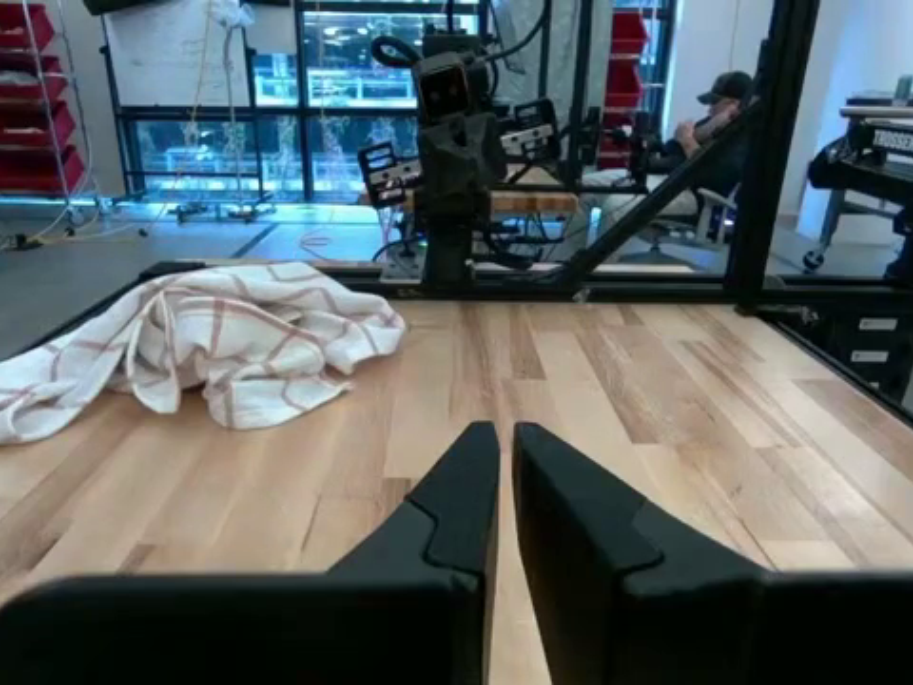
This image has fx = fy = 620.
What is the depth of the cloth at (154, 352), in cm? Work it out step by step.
Real size: about 34.5 cm
Endpoints: (1, 362), (400, 337)
Size in the image = sqrt((400 - 1)^2 + (362 - 337)^2) = 400 px
Distance = focal length * real size / size in the image = 620 * 34.5 / 400 = 53.5 cm
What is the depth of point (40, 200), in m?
4.331
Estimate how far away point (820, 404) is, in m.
0.532
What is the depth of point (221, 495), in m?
0.399
